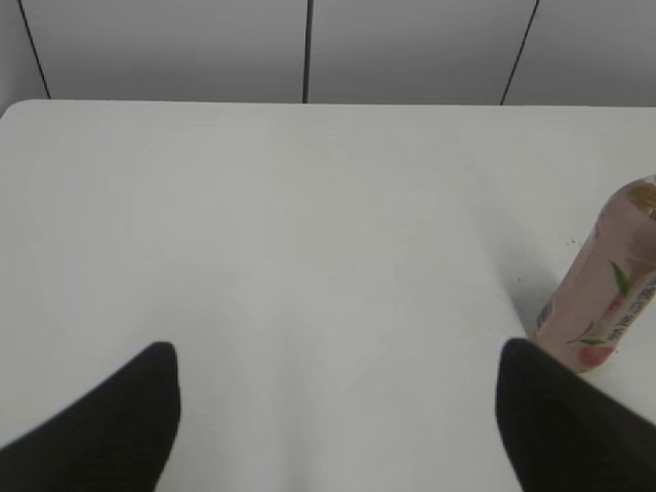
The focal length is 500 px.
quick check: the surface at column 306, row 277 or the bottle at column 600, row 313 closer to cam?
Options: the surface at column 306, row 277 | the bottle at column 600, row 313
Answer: the bottle at column 600, row 313
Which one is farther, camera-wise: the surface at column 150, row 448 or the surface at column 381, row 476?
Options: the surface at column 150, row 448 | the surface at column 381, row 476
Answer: the surface at column 381, row 476
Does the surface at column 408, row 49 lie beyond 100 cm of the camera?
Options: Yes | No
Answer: No
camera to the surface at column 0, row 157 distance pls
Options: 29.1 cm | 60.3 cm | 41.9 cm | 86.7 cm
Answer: 60.3 cm
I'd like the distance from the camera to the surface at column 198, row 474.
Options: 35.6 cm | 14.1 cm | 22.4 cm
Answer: 35.6 cm
